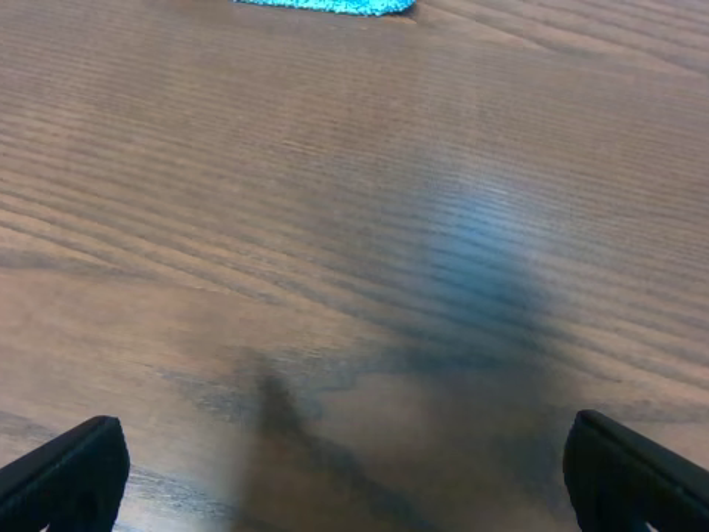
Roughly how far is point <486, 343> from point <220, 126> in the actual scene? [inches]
6.1
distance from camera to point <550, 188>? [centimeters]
22.2
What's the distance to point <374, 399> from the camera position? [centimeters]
17.4
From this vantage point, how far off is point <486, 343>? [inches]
7.3
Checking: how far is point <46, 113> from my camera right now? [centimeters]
22.5
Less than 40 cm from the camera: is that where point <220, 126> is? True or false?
true
